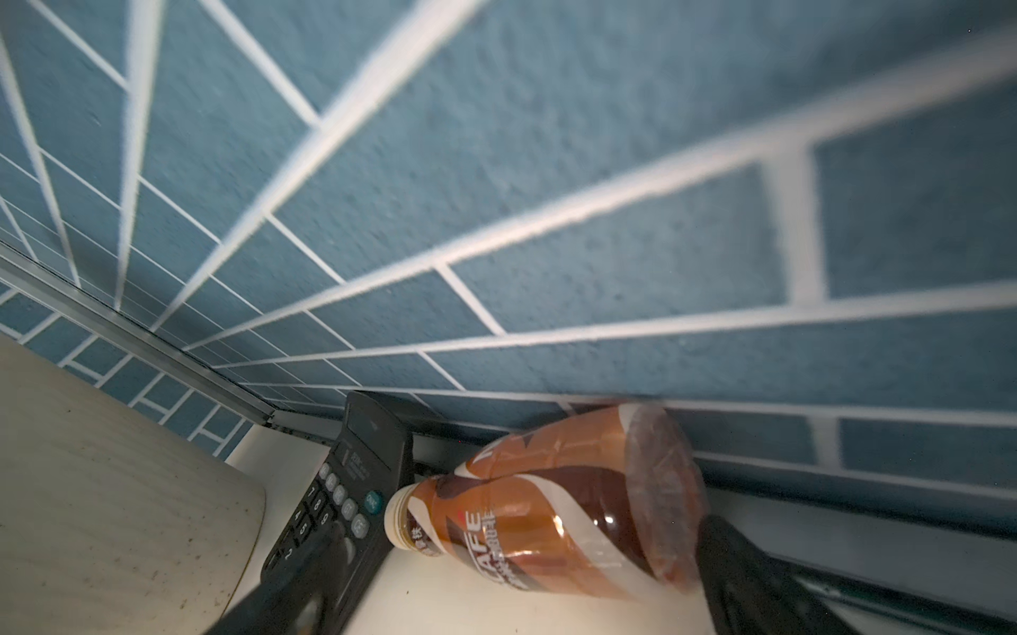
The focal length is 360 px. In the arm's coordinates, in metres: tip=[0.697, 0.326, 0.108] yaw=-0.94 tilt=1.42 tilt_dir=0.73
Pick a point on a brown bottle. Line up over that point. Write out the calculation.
Brown bottle: pixel (573, 508)
Going straight down, the gripper lands at: (563, 576)
Error right in the picture: about 0.010 m
Error up in the picture: about 0.012 m
Picture right, in the arm's axes = (cos(yaw), sin(yaw)) = (cos(-0.94), sin(-0.94)) = (0.590, -0.808)
Picture up, in the arm's axes = (-sin(yaw), cos(yaw)) = (0.808, 0.590)
Move = error right * picture right + error up * picture up = 0.010 * (0.590, -0.808) + 0.012 * (0.808, 0.590) = (0.016, -0.001) m
Target = tip + move = (0.697, 0.326) + (0.016, -0.001) = (0.713, 0.325) m
Distance to move = sqrt(0.016^2 + (-0.001)^2) = 0.016 m
Already lined up (within 0.02 m)? 0.016 < 0.02, so yes
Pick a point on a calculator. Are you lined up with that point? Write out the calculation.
Calculator: pixel (365, 468)
Going straight down, the gripper lands at: (563, 576)
Error right in the picture: about -0.155 m
Error up in the picture: about 0.102 m
Picture right, in the arm's axes = (cos(yaw), sin(yaw)) = (cos(-0.94), sin(-0.94)) = (0.590, -0.808)
Picture up, in the arm's axes = (-sin(yaw), cos(yaw)) = (0.808, 0.590)
Move = error right * picture right + error up * picture up = -0.155 * (0.590, -0.808) + 0.102 * (0.808, 0.590) = (-0.009, 0.185) m
Target = tip + move = (0.697, 0.326) + (-0.009, 0.185) = (0.688, 0.511) m
Distance to move = sqrt((-0.009)^2 + 0.185^2) = 0.185 m
Lined up (within 0.02 m)? 0.185 >= 0.02, so no
